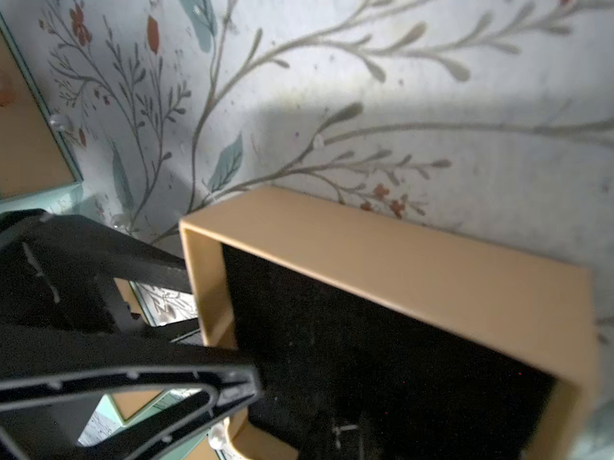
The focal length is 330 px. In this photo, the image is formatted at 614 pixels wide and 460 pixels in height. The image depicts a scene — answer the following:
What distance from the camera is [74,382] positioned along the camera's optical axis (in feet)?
0.271

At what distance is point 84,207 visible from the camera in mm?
208

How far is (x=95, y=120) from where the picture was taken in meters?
0.164

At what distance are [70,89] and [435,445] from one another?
19.8 cm

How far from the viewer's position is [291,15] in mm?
84

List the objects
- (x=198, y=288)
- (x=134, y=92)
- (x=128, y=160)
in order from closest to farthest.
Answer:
1. (x=198, y=288)
2. (x=134, y=92)
3. (x=128, y=160)

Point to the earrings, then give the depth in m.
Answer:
[341, 427], 0.090 m

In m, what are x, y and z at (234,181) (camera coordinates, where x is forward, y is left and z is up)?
(0.118, 0.024, 0.015)

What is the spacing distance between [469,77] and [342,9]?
32 millimetres

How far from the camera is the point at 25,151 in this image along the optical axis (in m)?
0.182

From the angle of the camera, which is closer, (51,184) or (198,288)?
(198,288)

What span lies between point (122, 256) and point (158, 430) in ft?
0.177

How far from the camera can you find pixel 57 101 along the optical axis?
0.180 m

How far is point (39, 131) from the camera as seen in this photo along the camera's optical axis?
0.616ft

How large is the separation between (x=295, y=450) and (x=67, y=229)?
0.360ft

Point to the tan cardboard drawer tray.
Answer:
(400, 272)

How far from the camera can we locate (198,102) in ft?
0.380

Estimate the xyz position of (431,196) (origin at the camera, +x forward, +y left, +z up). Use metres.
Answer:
(0.075, -0.030, 0.007)

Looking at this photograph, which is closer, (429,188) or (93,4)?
(429,188)
